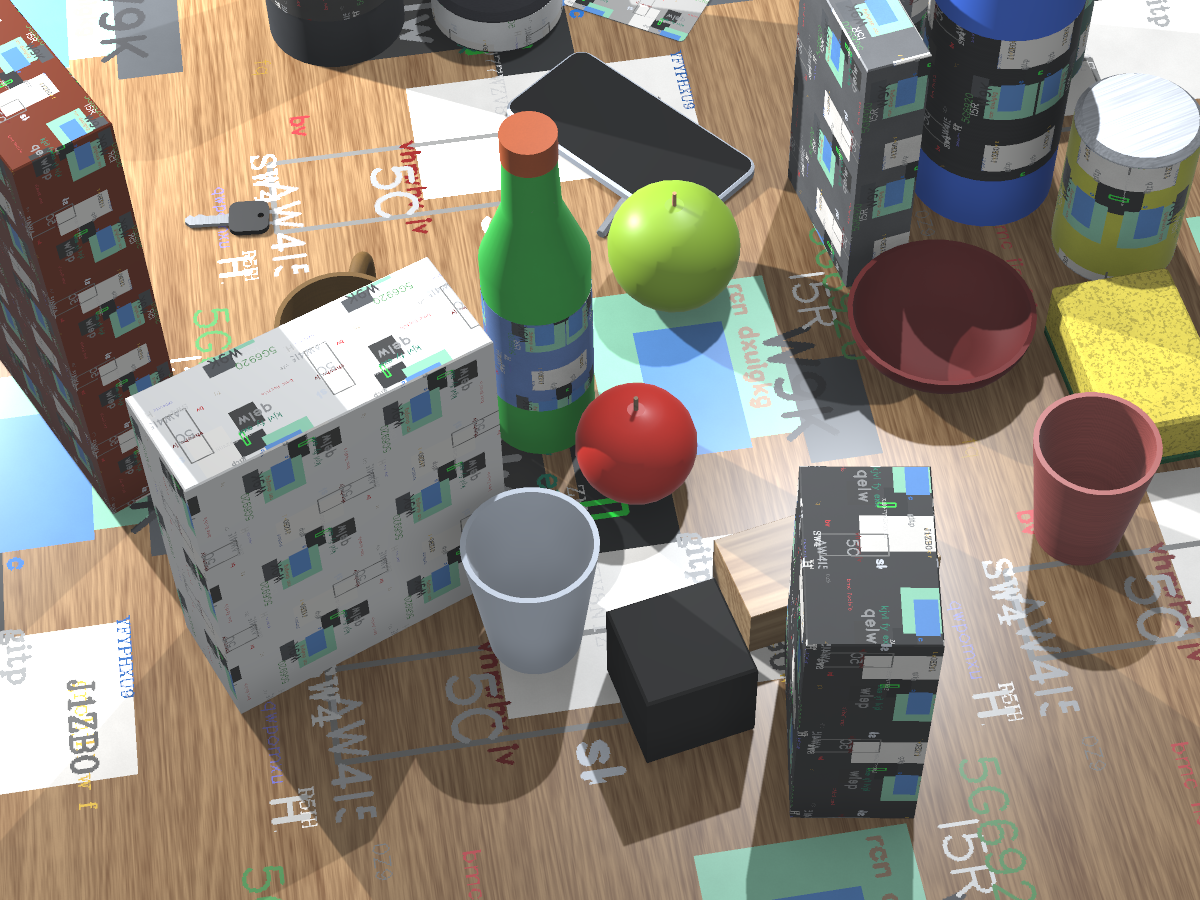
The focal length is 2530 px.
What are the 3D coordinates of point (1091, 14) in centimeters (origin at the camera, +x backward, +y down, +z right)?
(-156.9, -27.0, 30.4)

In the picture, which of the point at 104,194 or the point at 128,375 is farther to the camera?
the point at 128,375

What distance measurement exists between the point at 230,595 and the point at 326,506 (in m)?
0.07

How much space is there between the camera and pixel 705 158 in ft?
5.12

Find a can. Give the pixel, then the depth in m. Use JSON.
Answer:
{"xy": [1126, 176], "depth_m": 1.425}

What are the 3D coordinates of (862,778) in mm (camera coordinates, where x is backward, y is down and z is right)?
(-1263, 164, 131)

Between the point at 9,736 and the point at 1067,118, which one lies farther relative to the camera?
the point at 1067,118

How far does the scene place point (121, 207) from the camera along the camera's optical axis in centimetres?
125.1

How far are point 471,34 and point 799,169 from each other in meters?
0.24

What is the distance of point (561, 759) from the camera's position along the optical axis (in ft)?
4.33

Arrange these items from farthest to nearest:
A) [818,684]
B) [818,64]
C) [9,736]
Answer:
1. [818,64]
2. [9,736]
3. [818,684]

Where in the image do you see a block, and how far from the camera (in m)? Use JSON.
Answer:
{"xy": [681, 670], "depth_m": 1.281}

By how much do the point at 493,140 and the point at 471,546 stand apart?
1.198 ft

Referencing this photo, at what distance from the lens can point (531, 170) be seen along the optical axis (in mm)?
1270

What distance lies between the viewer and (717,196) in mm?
1473

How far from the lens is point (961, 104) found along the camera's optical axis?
4.789 feet

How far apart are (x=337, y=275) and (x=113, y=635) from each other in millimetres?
233

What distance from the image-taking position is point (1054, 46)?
1.42 meters

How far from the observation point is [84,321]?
1.29m
